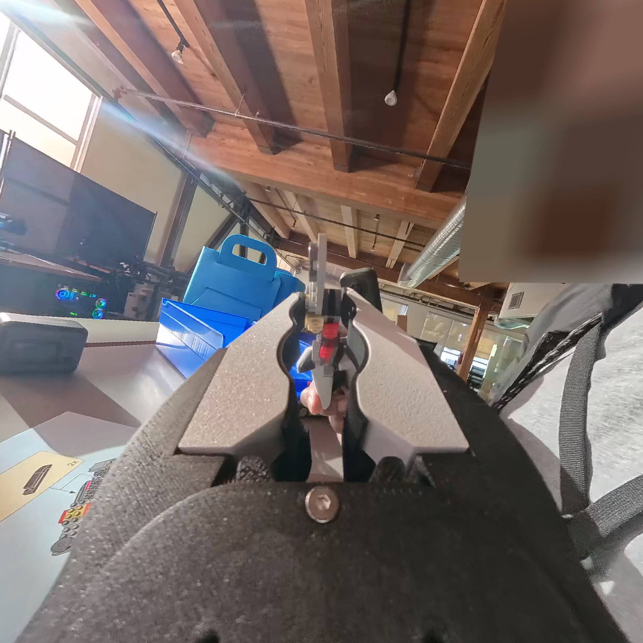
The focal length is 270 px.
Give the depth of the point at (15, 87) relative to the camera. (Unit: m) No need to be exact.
Measured from the camera, the point at (15, 87) is 2.77 m away.
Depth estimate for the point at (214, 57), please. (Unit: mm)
The camera sees the point at (214, 57) at a depth of 2758 mm.
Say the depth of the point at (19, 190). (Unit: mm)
The point at (19, 190) is at a depth of 2862 mm.
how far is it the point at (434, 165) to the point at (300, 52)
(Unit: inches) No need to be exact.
From the point at (434, 165) to the point at (300, 52) it is 73 in.
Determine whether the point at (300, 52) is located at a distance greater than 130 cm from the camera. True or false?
true
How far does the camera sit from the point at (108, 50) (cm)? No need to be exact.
The point at (108, 50) is at a depth of 318 cm.
